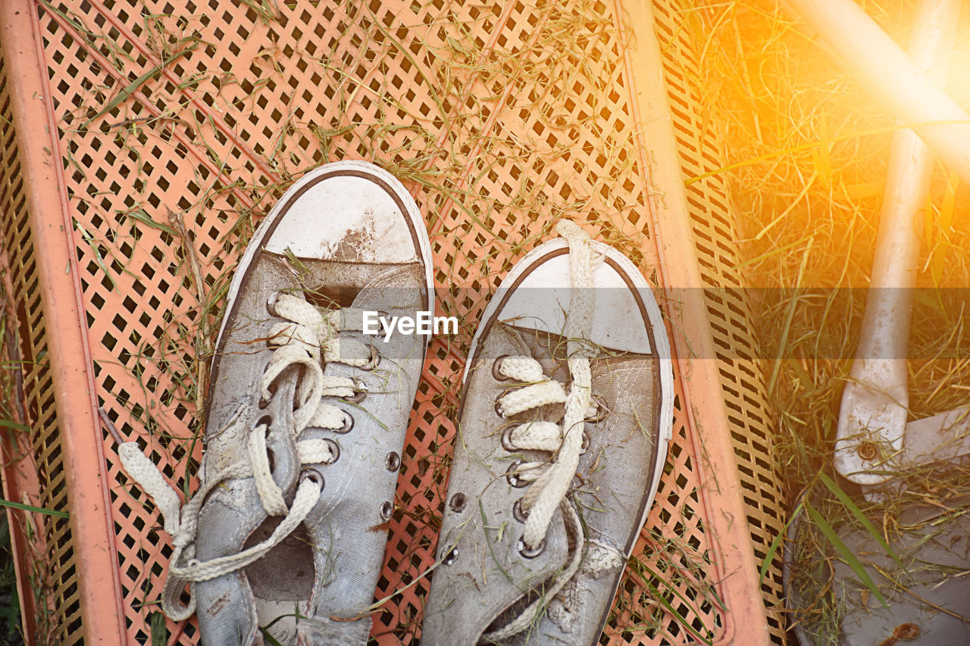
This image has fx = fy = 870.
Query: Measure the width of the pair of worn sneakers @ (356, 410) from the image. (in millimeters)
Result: Roughly 248 millimeters.
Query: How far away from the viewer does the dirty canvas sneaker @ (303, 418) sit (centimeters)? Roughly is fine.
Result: Around 43 centimeters.
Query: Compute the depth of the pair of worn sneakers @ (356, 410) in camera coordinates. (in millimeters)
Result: 442 millimeters from the camera.
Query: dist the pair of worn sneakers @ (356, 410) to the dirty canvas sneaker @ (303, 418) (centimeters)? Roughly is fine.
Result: It's about 3 centimeters.
